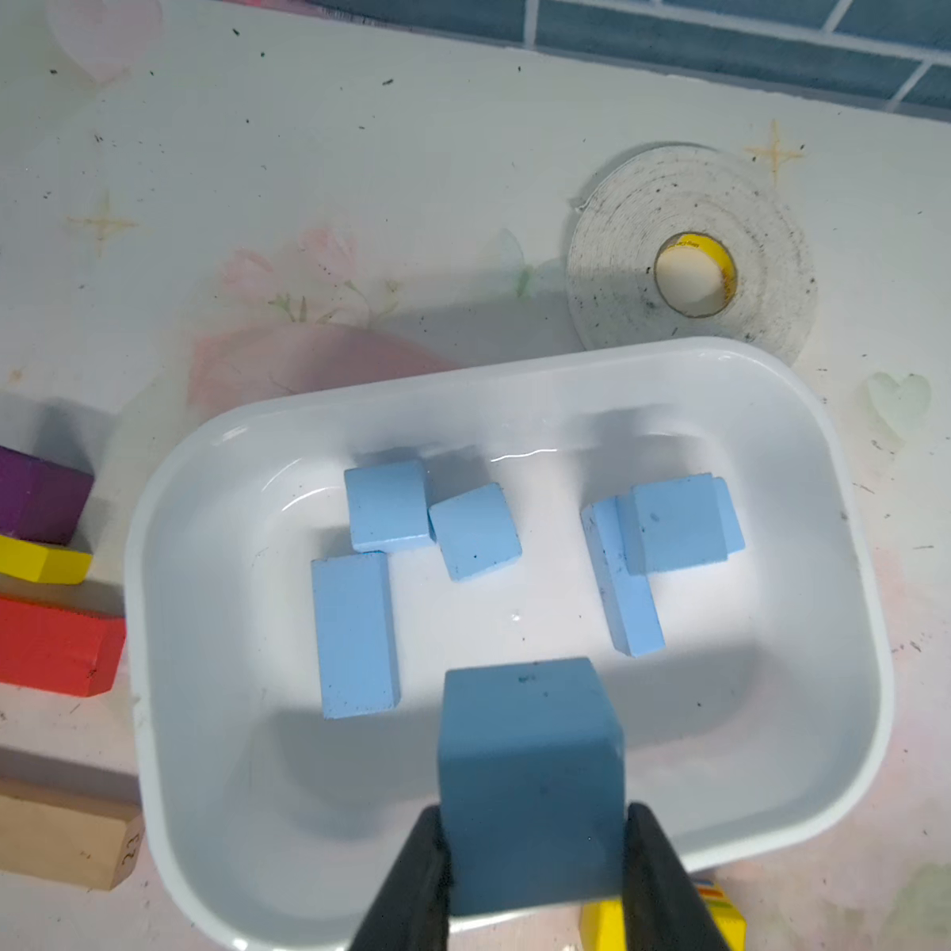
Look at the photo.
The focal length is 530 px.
Prompt: Turn the image a quarter turn counterclockwise. Which of the blue brick at <533, 744> or the cube at <475, 536> would then be further right?
Response: The blue brick.

Prompt: Would the blue brick at <533, 744> need a longer hook than the cube at <475, 536> to pull it in to the camera?
Response: No.

Prompt: Flicking between left and right images of a stereo camera here, which would appear to jump less: the blue brick at <533, 744> or the cube at <475, 536>?
Response: The cube.

